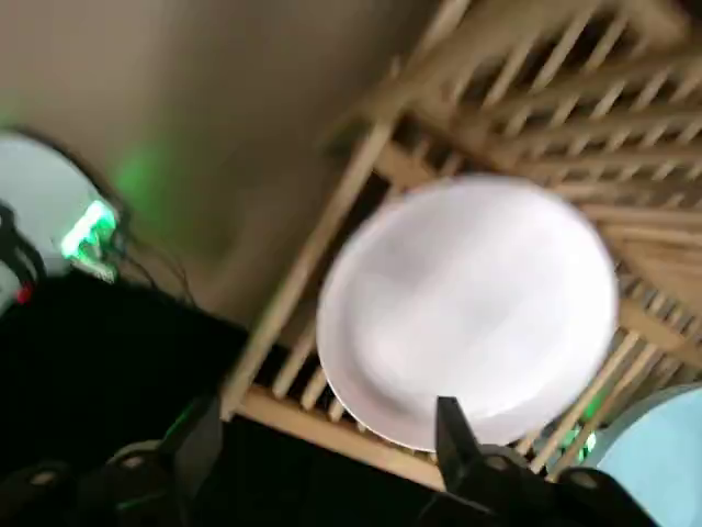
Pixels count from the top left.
am i right that the surface at (517, 239) is further from camera than the surface at (63, 156)
True or false? False
am i right that the surface at (38, 182) is further from camera than the surface at (297, 125)
True or false? True
am i right that the surface at (521, 232) is further from camera than the surface at (174, 56)
True or false? False
What depth does the camera see the surface at (361, 276) at in cm? Roughly is fine. Approximately 26 cm
